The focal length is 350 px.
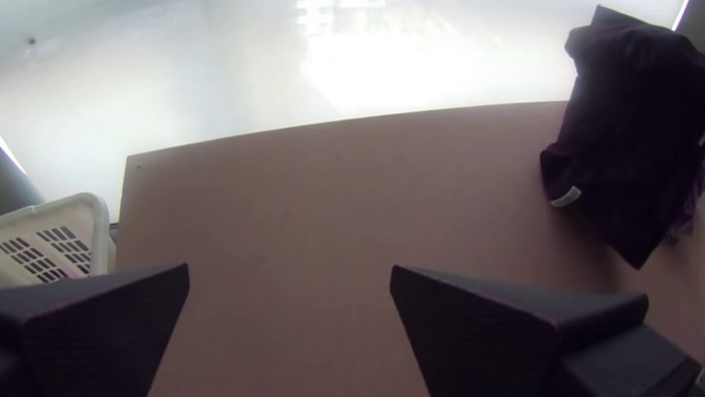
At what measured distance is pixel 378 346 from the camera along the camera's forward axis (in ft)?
1.129

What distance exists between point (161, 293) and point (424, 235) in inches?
14.40

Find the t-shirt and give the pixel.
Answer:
[632,129]

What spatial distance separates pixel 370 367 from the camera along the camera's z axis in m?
0.331

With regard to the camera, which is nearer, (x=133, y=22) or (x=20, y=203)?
(x=133, y=22)

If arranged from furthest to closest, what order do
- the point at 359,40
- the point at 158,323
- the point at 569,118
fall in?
the point at 359,40 → the point at 569,118 → the point at 158,323

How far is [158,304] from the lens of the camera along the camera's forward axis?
79 mm

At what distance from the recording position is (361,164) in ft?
1.524

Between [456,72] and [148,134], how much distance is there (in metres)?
0.629

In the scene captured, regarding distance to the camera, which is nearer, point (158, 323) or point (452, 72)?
point (158, 323)

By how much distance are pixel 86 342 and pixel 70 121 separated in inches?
26.54

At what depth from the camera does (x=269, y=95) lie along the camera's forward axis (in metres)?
0.594

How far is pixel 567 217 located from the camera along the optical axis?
0.454 m

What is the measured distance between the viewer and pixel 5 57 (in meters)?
0.322

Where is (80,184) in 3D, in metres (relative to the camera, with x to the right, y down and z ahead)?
(-0.625, -0.027, 0.622)

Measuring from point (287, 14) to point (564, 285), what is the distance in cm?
56.3

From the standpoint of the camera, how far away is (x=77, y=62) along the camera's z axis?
40.4cm

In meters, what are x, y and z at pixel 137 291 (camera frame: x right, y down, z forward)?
(-0.050, 0.023, 0.068)
